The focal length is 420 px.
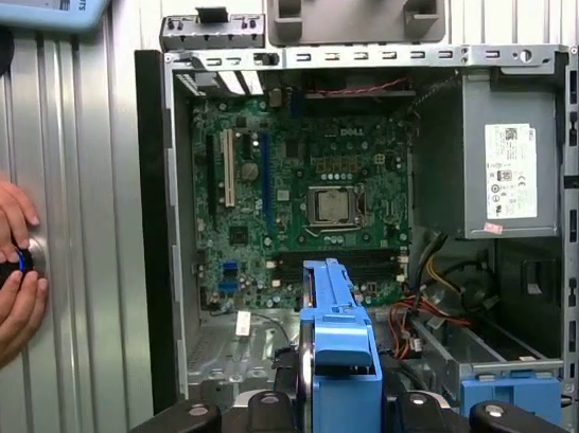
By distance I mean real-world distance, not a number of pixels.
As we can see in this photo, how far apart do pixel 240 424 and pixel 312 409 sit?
27 millimetres

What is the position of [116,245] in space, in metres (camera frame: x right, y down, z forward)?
(-0.205, 0.034, 0.505)

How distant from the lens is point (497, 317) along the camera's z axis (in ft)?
1.573

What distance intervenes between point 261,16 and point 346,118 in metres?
0.154

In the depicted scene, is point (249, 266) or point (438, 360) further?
point (249, 266)

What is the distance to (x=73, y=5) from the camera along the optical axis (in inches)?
17.71

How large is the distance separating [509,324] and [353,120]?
285 mm

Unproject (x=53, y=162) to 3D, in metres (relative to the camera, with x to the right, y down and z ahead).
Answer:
(-0.276, -0.063, 0.498)

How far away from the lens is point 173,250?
33.3 centimetres

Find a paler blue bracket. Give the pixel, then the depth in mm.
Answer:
(510, 389), 338 mm

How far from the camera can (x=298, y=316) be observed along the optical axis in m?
0.498

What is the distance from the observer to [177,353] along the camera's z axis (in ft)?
1.112

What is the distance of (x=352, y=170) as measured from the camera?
471 mm

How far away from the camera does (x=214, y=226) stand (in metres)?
0.473

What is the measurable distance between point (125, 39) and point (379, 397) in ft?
1.625

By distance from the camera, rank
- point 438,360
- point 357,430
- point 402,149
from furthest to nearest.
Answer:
point 402,149 → point 438,360 → point 357,430

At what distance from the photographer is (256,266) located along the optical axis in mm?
483

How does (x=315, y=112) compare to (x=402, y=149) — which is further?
(x=402, y=149)
